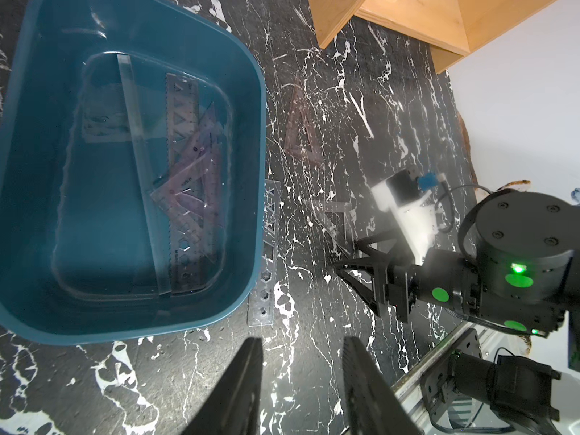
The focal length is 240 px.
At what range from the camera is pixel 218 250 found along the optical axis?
0.859ft

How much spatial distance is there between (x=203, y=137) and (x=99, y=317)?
0.177 metres

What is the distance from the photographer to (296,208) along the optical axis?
319mm

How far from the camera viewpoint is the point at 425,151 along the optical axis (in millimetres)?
489

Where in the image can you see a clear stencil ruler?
[266,256]

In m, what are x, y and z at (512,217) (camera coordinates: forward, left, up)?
(0.165, -0.160, 0.000)

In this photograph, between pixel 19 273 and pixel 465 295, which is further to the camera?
pixel 465 295

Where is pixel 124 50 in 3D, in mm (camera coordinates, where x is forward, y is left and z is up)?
(237, 156, 149)

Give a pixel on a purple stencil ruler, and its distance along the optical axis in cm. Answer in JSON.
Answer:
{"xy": [187, 150], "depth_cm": 25.9}

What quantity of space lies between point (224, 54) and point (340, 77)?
21.6cm

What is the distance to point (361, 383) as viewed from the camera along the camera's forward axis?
6.9cm

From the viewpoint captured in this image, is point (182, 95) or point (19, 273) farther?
point (182, 95)

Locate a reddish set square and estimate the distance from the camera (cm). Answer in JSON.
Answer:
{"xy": [304, 131], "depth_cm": 34.0}

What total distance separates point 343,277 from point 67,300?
0.276 metres

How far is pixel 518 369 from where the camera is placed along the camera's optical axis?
362 millimetres

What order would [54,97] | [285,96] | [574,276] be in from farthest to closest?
[285,96]
[54,97]
[574,276]

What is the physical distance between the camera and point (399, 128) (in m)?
0.452

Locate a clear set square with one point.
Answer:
[332,218]

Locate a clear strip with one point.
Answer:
[141, 169]

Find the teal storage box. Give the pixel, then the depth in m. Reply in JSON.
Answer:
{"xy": [21, 189], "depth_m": 0.167}

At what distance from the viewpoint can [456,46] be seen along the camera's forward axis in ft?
1.494

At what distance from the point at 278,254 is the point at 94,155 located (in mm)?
198

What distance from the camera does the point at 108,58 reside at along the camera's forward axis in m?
0.234
